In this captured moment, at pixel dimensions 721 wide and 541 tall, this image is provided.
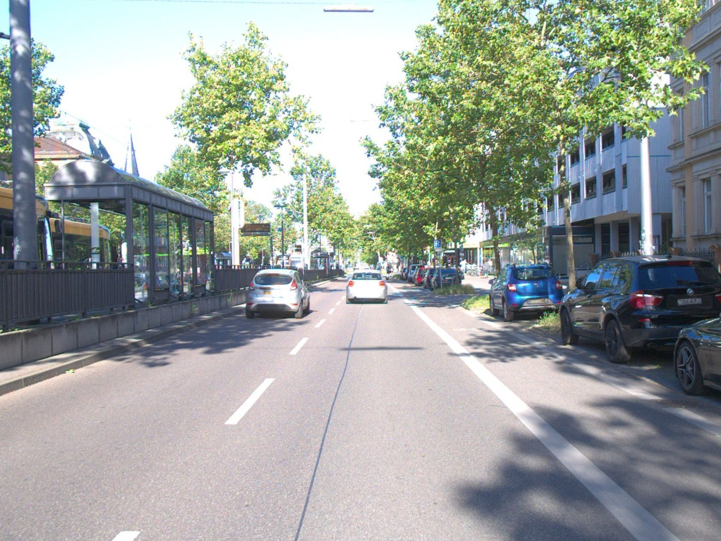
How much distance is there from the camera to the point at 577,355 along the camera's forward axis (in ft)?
42.0

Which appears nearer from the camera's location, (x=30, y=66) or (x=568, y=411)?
(x=568, y=411)

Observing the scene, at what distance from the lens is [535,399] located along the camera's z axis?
28.0ft

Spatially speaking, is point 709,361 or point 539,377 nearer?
point 709,361

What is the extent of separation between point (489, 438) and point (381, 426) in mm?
1062

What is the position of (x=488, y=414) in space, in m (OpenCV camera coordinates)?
(1.34, 1.44, 7.73)

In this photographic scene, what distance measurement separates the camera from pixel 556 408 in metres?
8.14

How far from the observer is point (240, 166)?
1397 inches

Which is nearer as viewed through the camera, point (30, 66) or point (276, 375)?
point (276, 375)

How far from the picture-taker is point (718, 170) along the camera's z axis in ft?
89.4

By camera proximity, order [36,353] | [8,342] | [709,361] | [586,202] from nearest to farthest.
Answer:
[709,361]
[8,342]
[36,353]
[586,202]

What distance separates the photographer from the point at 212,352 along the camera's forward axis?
44.2ft

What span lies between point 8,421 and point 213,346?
6.91 m

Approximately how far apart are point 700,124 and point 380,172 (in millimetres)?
13024

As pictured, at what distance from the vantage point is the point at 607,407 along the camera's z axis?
8.09 metres

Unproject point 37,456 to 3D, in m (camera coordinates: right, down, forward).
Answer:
(-2.61, 1.44, 6.12)

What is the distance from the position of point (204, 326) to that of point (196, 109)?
15192 mm

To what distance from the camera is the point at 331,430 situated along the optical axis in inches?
275

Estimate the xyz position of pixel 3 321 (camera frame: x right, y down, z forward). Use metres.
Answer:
(-4.89, 0.67, 10.38)

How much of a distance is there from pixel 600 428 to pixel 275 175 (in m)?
27.9

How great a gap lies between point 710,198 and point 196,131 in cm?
2181

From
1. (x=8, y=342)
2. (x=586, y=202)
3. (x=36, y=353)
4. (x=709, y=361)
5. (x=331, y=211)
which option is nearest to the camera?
(x=709, y=361)

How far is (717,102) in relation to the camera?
89.4 ft
